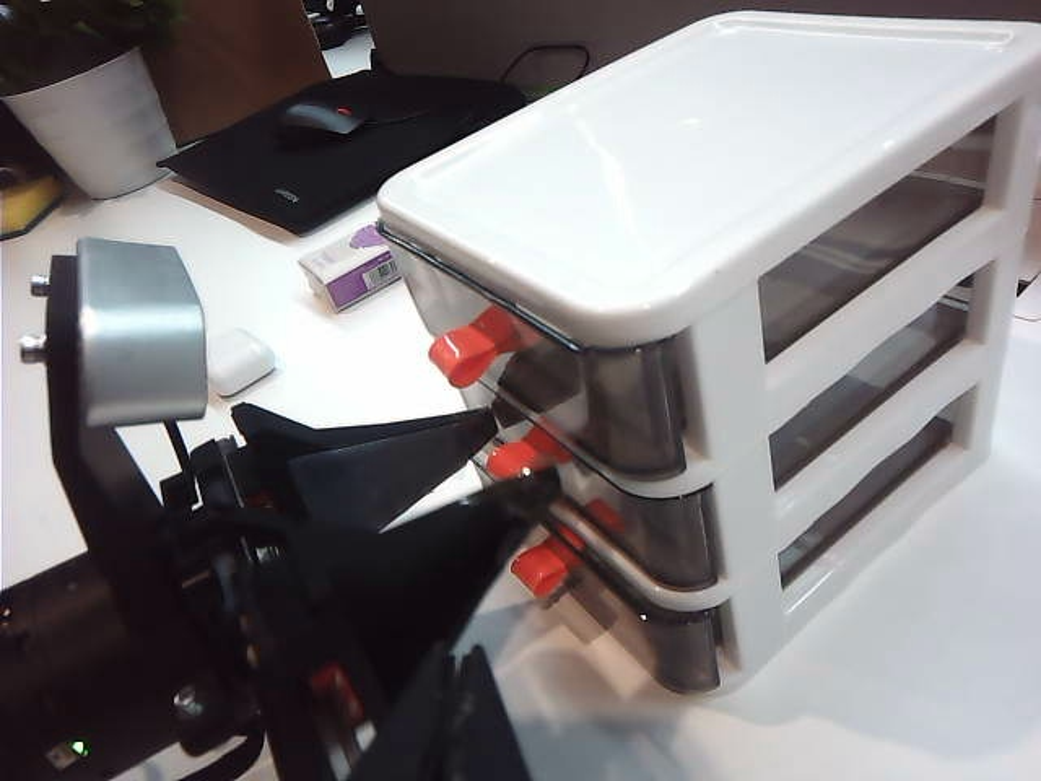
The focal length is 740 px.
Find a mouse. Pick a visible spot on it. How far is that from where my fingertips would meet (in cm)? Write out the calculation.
Where the fingertips would meet: at (460, 676), depth ~ 9.6 cm
Mouse: at (309, 122), depth ~ 75.2 cm
Forward = object depth - fingertip depth = 75.2 - 9.6 = 65.6 cm
Right of the fingertips ~ -21.4 cm
Down from the fingertips ~ -30.6 cm
Total distance = sqrt(forward**2 + right**2 + down**2) = sqrt(65.6**2 + (-21.4)**2 + (-30.6)**2) = 75.5 cm
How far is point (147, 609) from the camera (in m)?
0.174
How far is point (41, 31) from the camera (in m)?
0.761
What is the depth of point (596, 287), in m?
0.167
